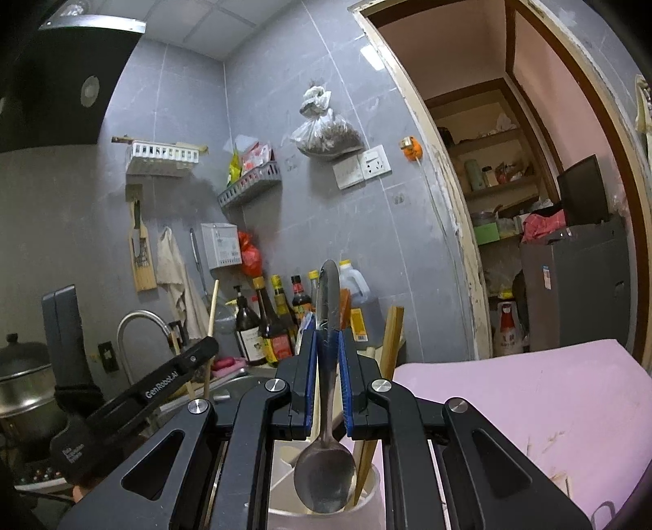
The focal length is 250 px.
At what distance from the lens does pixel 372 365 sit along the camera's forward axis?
3.75 inches

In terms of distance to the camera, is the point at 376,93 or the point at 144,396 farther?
the point at 376,93

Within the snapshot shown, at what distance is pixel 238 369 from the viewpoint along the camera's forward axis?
726mm

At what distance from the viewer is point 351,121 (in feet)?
2.24

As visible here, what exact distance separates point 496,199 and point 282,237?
1609 mm

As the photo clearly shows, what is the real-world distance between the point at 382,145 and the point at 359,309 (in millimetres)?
471

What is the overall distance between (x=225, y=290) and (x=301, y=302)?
287mm

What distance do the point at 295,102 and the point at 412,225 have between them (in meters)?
0.63

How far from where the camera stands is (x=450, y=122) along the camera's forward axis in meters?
1.58

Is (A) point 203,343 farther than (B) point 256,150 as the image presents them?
No

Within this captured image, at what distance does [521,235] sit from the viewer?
133.5 cm

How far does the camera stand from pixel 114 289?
1.722 feet

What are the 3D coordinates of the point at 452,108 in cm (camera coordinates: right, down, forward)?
(104.9, -133.4, 152.1)

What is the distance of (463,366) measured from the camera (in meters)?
0.39

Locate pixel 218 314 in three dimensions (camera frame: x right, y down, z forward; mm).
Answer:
(-360, 143, 802)

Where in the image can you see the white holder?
(322, 519)

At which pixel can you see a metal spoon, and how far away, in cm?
(324, 477), 8.5 cm

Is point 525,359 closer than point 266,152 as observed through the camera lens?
Yes

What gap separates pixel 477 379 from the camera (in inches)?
12.91
